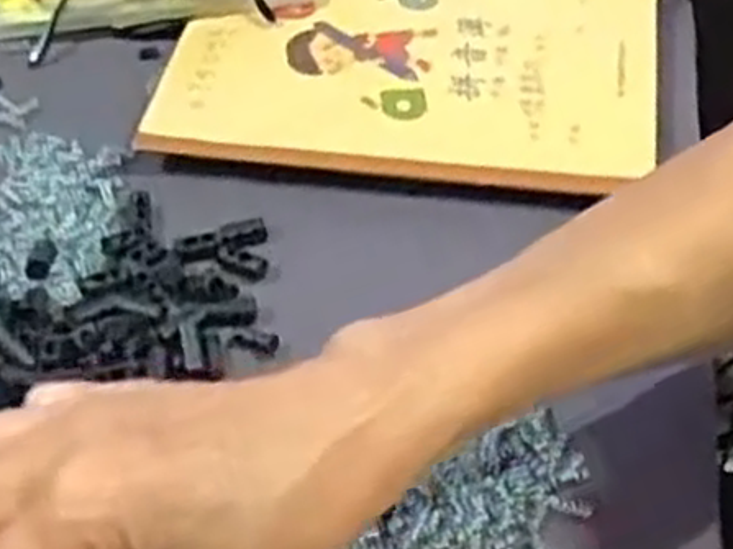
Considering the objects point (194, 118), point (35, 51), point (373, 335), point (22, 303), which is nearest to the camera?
point (373, 335)

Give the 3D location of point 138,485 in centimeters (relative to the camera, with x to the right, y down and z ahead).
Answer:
(-5.5, 5.1, 28.1)

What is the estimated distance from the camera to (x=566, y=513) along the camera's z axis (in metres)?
0.37

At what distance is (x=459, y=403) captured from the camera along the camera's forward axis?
0.30m

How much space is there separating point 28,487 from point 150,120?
0.714 ft

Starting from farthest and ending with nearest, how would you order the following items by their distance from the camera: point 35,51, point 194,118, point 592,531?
point 35,51
point 194,118
point 592,531

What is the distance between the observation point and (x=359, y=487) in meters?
0.29

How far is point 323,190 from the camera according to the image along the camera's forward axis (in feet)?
1.50

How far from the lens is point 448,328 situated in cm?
31.3

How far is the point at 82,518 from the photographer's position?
0.28 meters

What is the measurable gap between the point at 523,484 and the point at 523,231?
0.12m

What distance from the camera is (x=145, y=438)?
0.29 meters

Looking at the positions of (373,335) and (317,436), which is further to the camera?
(373,335)

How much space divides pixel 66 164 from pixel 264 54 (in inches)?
3.95

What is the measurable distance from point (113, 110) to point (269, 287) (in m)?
0.13

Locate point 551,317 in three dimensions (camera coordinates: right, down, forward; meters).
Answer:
(0.050, 0.011, 0.312)

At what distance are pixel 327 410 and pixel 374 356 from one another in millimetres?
22

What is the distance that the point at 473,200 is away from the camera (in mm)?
457

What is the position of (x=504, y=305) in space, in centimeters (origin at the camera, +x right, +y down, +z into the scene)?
(3.7, 0.8, 31.3)

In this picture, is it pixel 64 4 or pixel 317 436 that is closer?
pixel 317 436

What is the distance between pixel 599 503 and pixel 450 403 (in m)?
0.10

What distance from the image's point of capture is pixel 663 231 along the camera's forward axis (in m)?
0.33

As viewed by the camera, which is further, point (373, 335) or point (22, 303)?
point (22, 303)
